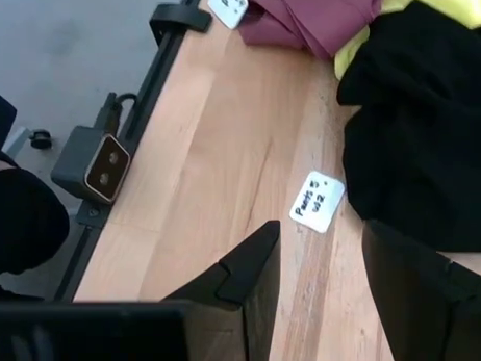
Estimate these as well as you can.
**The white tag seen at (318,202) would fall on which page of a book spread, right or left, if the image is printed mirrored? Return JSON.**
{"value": "left"}

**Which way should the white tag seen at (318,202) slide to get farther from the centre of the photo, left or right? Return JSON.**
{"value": "right"}

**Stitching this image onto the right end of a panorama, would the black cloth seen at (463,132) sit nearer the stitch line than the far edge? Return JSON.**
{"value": "no"}

